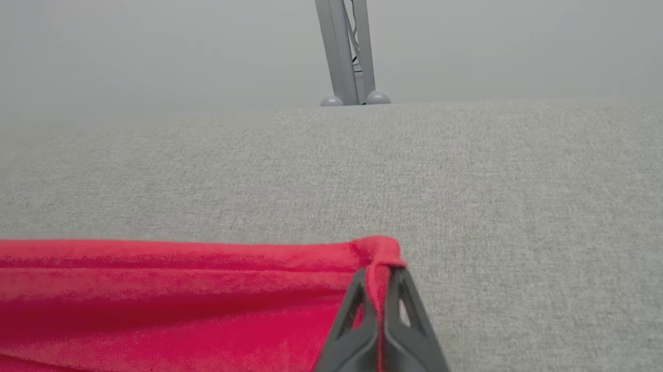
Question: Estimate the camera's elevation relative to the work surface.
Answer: roughly 5.5 inches

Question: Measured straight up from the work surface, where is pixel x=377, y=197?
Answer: roughly 0.0 inches

